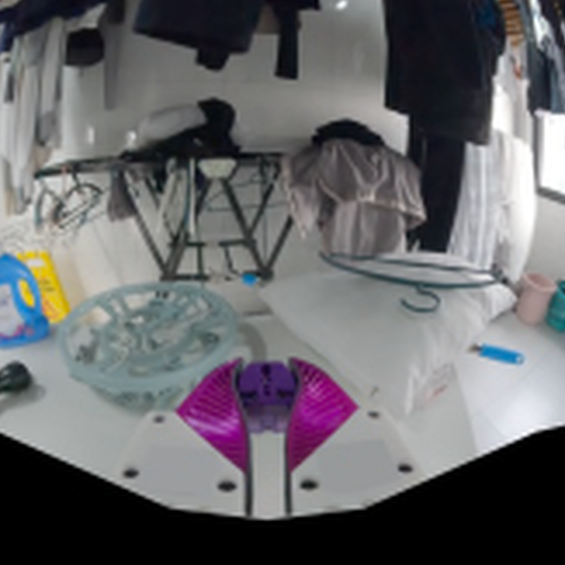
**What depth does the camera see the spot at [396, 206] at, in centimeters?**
Close to 109 cm.

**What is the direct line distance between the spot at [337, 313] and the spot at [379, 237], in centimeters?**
Approximately 79 cm.

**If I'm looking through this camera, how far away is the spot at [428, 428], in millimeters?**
That's 364 mm.

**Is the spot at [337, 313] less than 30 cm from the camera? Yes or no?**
no

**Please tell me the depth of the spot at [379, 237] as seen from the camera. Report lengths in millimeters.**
1152 mm.

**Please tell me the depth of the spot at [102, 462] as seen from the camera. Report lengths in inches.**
11 in from the camera.

